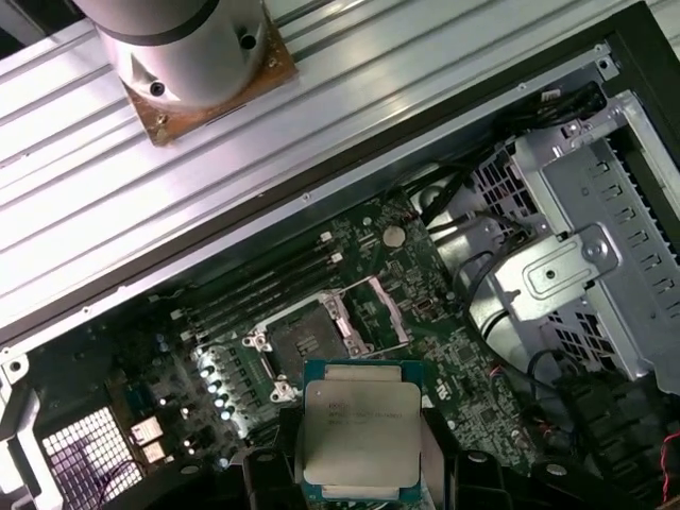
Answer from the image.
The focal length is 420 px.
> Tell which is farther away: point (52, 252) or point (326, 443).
point (52, 252)
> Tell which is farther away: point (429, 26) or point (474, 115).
point (429, 26)
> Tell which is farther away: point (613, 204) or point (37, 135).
point (37, 135)
